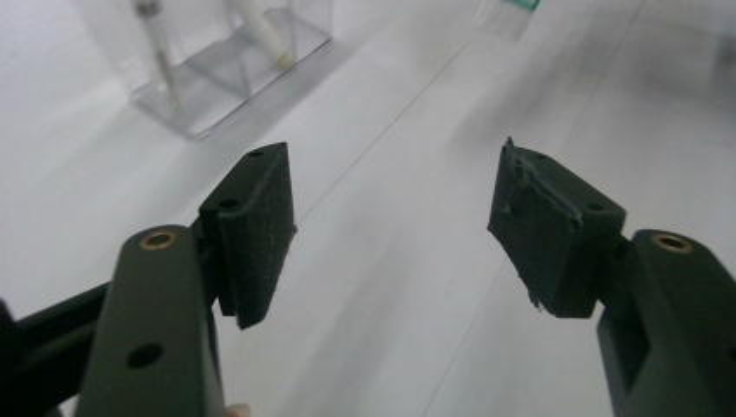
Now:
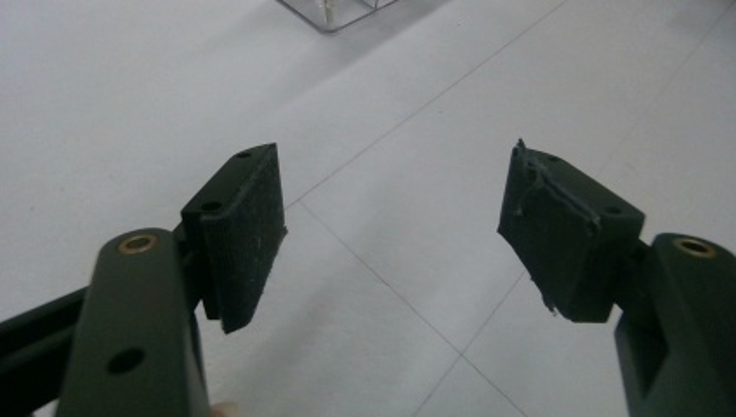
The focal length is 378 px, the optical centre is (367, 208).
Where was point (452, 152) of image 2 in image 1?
[336, 273]
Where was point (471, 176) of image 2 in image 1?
[358, 301]
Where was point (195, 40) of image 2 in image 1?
[35, 177]
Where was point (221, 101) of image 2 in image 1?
[63, 257]
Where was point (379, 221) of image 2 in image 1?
[250, 388]
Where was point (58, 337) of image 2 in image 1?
on the gripper
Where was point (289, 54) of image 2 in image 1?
[148, 176]
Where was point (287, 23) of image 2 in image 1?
[147, 134]
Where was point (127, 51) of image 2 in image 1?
out of view
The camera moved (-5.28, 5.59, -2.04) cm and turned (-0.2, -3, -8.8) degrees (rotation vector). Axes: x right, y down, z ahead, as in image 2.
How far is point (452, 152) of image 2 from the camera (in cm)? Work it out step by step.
Match in image 1: (336, 273)
Lens distortion: small
With the camera's turn undone = (336, 273) rotated by (0.2, 3, 8.8) degrees = (346, 267)
Parallax in y = 267 - 152 = 115 px
Pixels from centre = 267 - 208 = 59 px
Depth = (focal length * move down - pixels from centre * move ahead) / parallax = (378 * 5.59 - 59 * (-2.04)) / 115 = (2113.02 - (-120.36)) / 115 = 2233.38 / 115 = 19.4 cm
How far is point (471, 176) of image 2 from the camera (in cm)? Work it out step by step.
Match in image 1: (358, 301)
Lens distortion: small
With the camera's turn undone = (358, 301) rotated by (0.2, 3, 8.8) degrees = (364, 299)
Parallax in y = 299 - 176 = 123 px
Pixels from centre = 299 - 208 = 91 px
Depth = (focal length * move down - pixels from centre * move ahead) / parallax = (378 * 5.59 - 91 * (-2.04)) / 123 = (2113.02 - (-185.64)) / 123 = 2298.66 / 123 = 18.7 cm
